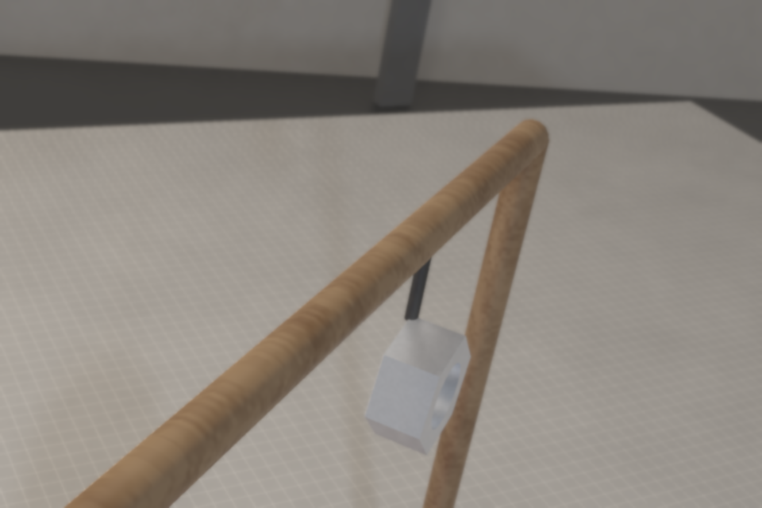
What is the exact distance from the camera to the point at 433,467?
36.6 cm

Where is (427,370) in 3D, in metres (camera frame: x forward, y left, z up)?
(0.255, -0.010, -0.025)

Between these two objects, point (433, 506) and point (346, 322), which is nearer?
point (346, 322)

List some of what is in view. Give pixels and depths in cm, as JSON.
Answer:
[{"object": "nut", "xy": [417, 384], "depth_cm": 25.5}]

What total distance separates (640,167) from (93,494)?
0.810m

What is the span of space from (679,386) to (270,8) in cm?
253.1

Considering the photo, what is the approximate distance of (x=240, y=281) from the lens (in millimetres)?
666

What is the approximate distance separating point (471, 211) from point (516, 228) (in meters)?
0.060

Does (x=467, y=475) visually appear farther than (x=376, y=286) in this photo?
Yes

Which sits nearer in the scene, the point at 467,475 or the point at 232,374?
the point at 232,374

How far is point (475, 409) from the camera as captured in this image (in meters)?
0.353

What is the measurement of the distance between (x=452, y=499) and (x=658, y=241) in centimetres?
48.0

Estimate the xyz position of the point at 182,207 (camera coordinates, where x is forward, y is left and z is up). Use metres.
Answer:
(0.733, 0.124, 0.029)

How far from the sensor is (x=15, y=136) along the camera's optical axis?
30.74 inches

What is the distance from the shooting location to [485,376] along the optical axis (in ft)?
1.140

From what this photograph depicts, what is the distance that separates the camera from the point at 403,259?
235 mm

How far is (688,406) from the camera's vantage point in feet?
2.073

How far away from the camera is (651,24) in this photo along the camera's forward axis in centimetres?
338.9
